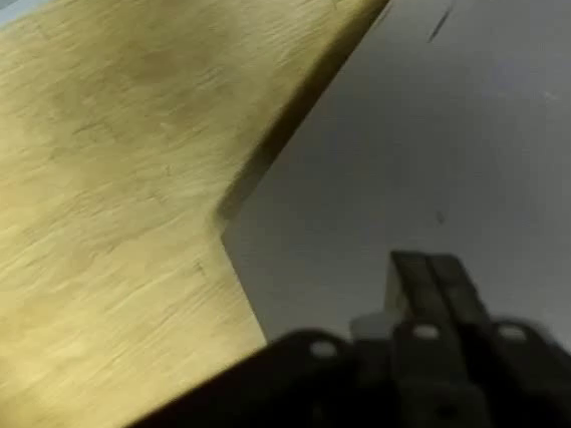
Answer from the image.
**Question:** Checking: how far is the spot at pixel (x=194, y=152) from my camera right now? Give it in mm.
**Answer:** It's 466 mm away.

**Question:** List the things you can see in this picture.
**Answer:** Wood-grained surface, flat grey surface, black gripper

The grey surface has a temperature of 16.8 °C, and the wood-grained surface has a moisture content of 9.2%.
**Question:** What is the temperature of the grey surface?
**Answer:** The grey surface has a temperature of 16.8 °C.

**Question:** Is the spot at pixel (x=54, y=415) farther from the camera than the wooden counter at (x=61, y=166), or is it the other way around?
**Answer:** That would be the spot at pixel (x=54, y=415).

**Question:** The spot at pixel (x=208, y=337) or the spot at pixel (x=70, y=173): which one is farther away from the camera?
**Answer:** Farther: the spot at pixel (x=208, y=337)

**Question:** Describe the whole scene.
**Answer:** The camera looks closely at a yellowish wood-grained surface on the left that meets a plain grey surface on the right, with a dark shadow along part of the edge between them. A black gripper reaches in from the bottom right. The picture is somewhat blurry, and the gripper does not seem to be holding anything.

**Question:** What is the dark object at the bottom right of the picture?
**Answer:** It is the black gripper of the robot or hand-held tool that carries the camera.

